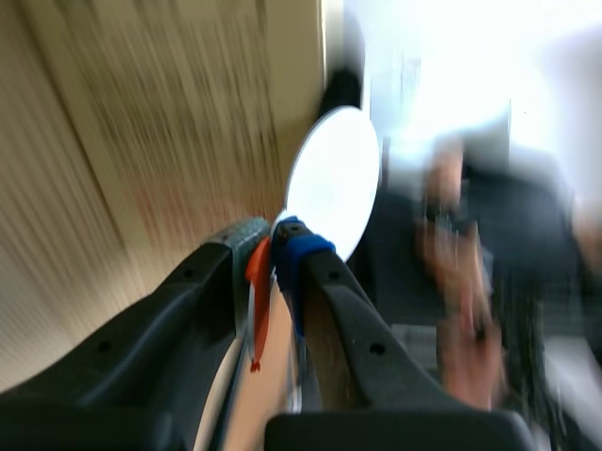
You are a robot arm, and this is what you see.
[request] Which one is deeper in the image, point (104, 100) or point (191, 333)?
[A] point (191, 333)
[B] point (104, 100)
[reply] B
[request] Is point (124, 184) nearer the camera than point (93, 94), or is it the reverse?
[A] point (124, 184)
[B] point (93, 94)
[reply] B
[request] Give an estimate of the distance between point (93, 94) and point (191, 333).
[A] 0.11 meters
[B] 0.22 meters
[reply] A
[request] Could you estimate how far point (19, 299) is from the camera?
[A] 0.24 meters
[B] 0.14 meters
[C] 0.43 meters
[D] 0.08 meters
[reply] B
